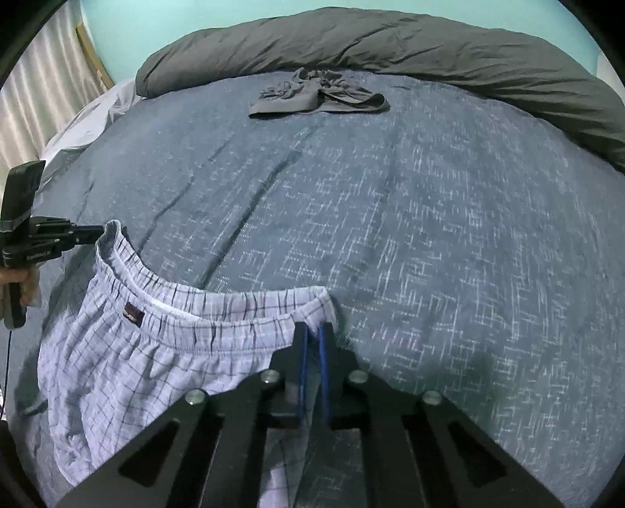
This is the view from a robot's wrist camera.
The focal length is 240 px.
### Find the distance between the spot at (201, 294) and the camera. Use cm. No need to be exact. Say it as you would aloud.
sixteen centimetres

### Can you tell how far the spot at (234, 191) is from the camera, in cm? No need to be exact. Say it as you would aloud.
twenty-three centimetres

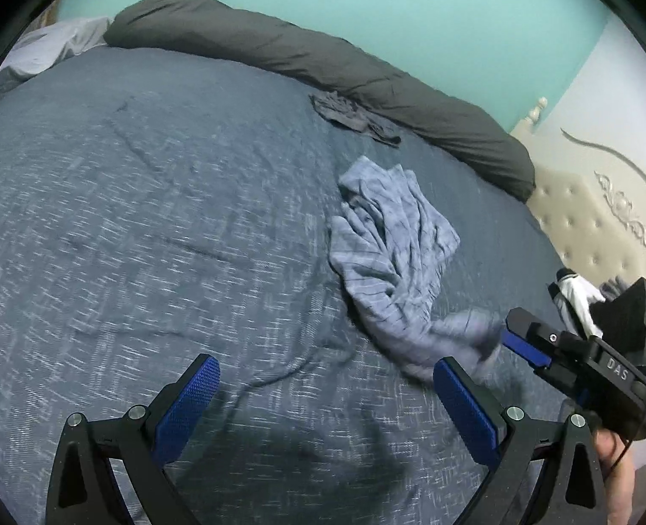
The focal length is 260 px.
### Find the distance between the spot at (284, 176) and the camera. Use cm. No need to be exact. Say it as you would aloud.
twenty-nine centimetres

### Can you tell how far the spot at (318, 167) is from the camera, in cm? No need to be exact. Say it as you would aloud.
thirty-four centimetres

